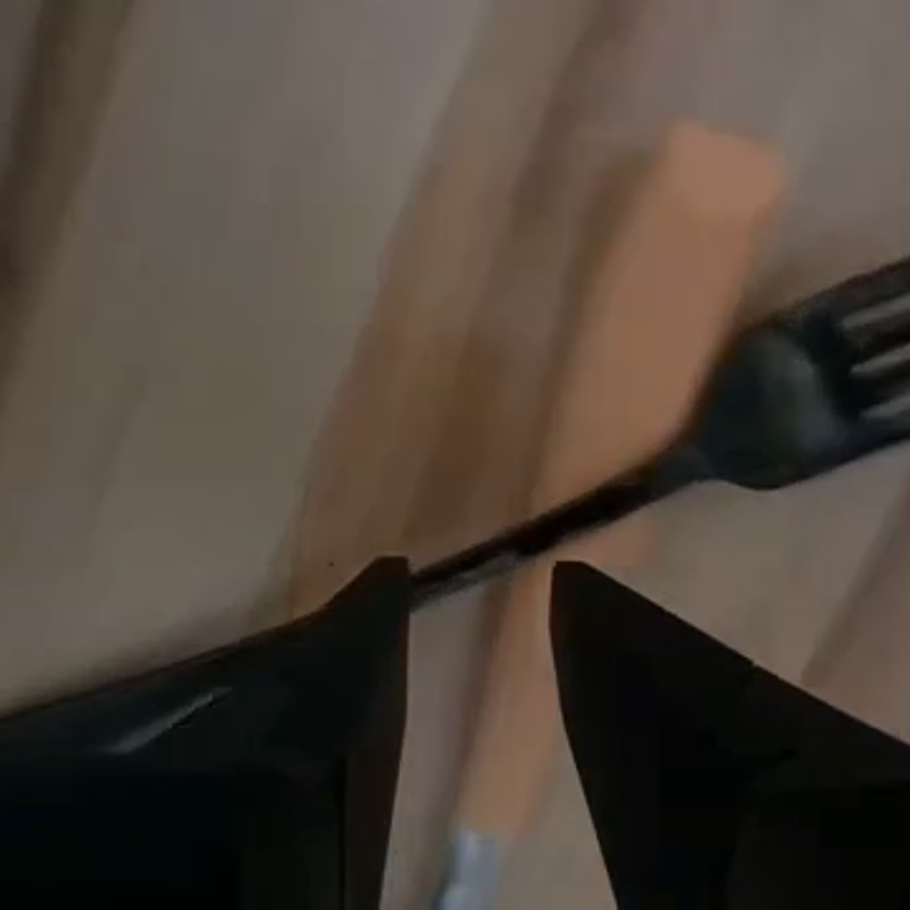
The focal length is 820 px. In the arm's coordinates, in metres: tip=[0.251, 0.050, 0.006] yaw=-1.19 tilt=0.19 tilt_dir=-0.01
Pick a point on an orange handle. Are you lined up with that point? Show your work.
Orange handle: pixel (668, 302)
Where the gripper would land: (478, 568)
Gap right in the picture ≈ 0.025 m
Gap up in the picture ≈ 0.040 m
Picture right, in the arm's axes = (cos(yaw), sin(yaw)) = (cos(-1.19), sin(-1.19)) = (0.372, -0.928)
Picture up, in the arm's axes = (-sin(yaw), cos(yaw)) = (0.928, 0.372)
Move = gap right * picture right + gap up * picture up = 0.025 * (0.372, -0.928) + 0.040 * (0.928, 0.372) = (0.046, -0.008) m
Goal = tip + move = (0.251, 0.050) + (0.046, -0.008) = (0.297, 0.042) m
Distance to move = sqrt(0.046^2 + (-0.008)^2) = 0.047 m
Lined up (within 0.02 m)? 0.047 >= 0.02, so no
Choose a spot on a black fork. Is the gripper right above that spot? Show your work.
Black fork: pixel (870, 329)
Where the gripper would land: (478, 568)
Gap right in the picture ≈ 0.055 m
Gap up in the picture ≈ 0.036 m
Picture right, in the arm's axes = (cos(yaw), sin(yaw)) = (cos(-1.19), sin(-1.19)) = (0.372, -0.928)
Picture up, in the arm's axes = (-sin(yaw), cos(yaw)) = (0.928, 0.372)
Move = gap right * picture right + gap up * picture up = 0.055 * (0.372, -0.928) + 0.036 * (0.928, 0.372) = (0.054, -0.038) m
Goal = tip + move = (0.251, 0.050) + (0.054, -0.038) = (0.305, 0.012) m
Distance to move = sqrt(0.054^2 + (-0.038)^2) = 0.066 m
Lined up (within 0.02 m)? 0.066 >= 0.02, so no
